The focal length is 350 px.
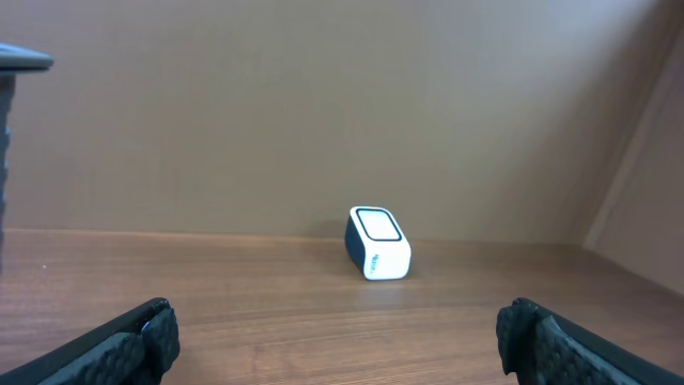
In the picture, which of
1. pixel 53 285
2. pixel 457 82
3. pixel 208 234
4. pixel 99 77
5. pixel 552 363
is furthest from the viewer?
pixel 457 82

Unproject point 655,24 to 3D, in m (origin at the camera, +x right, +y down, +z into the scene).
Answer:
(0.713, -0.386, 0.785)

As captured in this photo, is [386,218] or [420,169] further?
[420,169]

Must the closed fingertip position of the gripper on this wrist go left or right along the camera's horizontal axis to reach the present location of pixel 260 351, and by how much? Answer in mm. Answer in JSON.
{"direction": "left", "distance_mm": 92}

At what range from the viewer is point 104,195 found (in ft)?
1.801

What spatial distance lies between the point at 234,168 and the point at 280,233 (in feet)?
0.514

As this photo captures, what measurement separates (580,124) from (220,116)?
2.672ft

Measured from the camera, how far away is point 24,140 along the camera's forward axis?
0.489m

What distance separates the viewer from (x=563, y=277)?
2.468 ft

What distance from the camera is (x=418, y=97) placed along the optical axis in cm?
66.3

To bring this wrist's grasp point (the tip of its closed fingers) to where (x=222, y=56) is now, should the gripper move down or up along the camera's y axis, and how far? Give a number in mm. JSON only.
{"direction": "up", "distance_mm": 244}

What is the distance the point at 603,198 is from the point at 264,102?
94.2cm

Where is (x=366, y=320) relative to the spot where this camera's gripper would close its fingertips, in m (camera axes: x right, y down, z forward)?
(0.033, 0.142, 0.384)

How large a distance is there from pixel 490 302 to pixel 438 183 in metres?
0.267

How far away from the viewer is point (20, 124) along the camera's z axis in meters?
0.481

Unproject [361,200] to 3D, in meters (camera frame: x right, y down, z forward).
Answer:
(0.038, 0.014, 0.707)

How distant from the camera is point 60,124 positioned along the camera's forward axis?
496mm

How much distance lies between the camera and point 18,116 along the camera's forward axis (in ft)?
1.564

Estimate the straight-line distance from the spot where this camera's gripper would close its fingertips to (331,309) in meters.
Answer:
0.414

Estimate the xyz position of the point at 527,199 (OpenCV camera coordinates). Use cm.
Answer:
(45.8, 1.5, 85.7)

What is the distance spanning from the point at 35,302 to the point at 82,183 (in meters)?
0.205

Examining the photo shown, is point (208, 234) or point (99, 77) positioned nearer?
point (99, 77)

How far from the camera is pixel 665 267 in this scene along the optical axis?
808 millimetres

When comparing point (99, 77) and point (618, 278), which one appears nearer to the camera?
point (99, 77)

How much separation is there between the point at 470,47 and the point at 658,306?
65.5cm

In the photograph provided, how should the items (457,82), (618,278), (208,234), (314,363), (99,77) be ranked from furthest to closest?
(618,278) > (457,82) > (208,234) > (99,77) > (314,363)

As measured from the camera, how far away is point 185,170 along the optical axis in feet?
1.889
